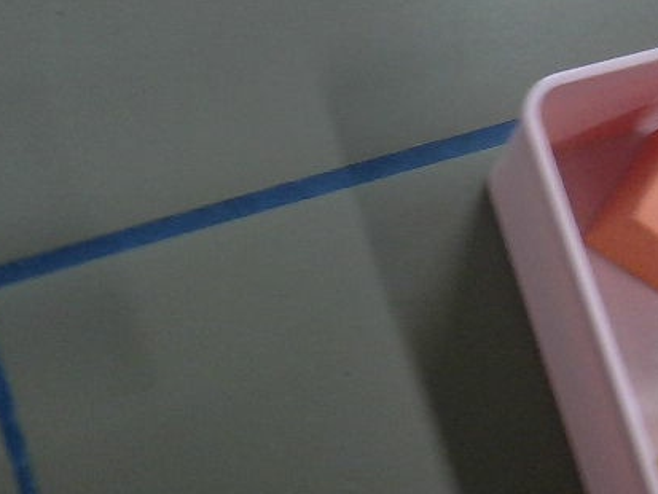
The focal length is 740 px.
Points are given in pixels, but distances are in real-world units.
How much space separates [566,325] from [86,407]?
0.701 feet

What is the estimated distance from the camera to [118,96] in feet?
1.156

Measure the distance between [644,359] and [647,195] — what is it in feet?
0.303

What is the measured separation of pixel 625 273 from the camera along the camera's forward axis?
0.349 meters

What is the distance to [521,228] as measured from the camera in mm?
308

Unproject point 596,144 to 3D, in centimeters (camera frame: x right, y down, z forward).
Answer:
(12.8, -4.9, 35.6)

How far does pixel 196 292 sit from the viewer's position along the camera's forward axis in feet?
1.131

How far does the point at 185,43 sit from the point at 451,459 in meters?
0.232

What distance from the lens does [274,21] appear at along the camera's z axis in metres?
0.358

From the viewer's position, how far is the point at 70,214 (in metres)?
0.346

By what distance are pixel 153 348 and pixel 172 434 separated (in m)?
0.040

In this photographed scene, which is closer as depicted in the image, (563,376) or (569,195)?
(563,376)

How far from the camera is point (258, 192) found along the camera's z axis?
350mm

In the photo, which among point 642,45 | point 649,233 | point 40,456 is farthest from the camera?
point 642,45

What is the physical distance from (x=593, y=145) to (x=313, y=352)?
166 millimetres

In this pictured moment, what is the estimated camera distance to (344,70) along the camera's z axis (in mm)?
357

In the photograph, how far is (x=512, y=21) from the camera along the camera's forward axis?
0.362m

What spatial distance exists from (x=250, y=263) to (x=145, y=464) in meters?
0.104

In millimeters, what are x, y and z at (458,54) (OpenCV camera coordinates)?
(62, -92, 359)

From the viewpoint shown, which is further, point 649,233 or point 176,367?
point 176,367

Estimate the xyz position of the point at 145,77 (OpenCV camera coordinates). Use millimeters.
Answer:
(-86, -80, 354)

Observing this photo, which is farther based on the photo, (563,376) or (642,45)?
(642,45)

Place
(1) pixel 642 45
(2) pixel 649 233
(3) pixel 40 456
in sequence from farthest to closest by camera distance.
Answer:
(1) pixel 642 45, (3) pixel 40 456, (2) pixel 649 233
